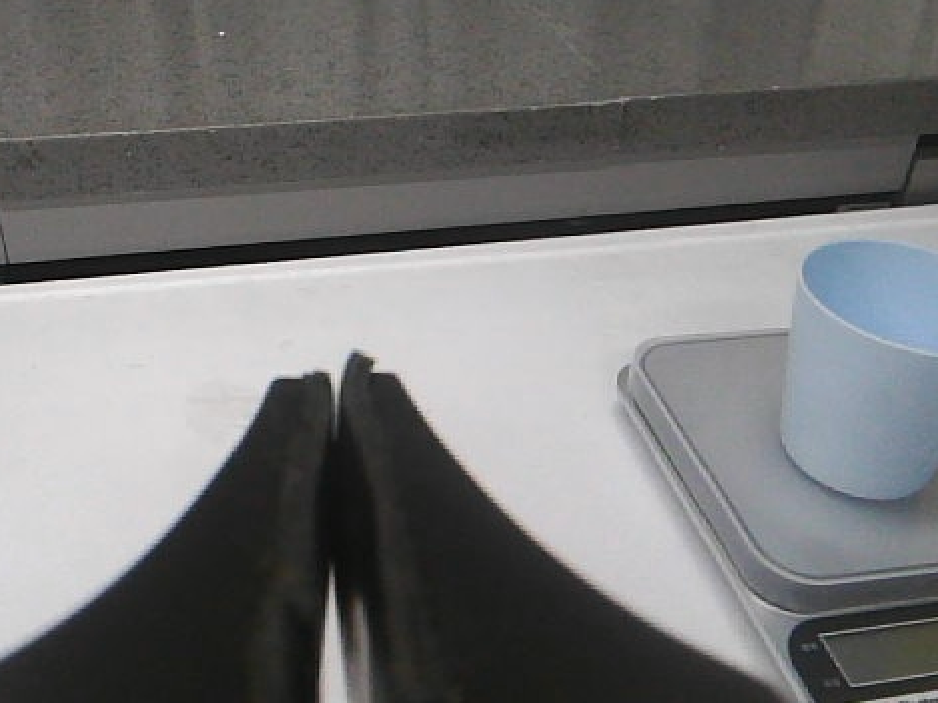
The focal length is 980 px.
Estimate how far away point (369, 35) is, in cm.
68.5
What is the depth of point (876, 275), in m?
0.397
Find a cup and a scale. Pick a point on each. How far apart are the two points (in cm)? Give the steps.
Cup: pixel (876, 407), depth: about 36.4 cm
Scale: pixel (854, 587), depth: about 35.9 cm
Gap across the image: about 6.5 cm
Depth gap = 36.4 - 35.9 = 0.5 cm
Straight-line distance = sqrt(gap across the image^2 + depth gap^2) = sqrt(6.5^2 + 0.5^2) = 6.5 cm
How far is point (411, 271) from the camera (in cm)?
59.7
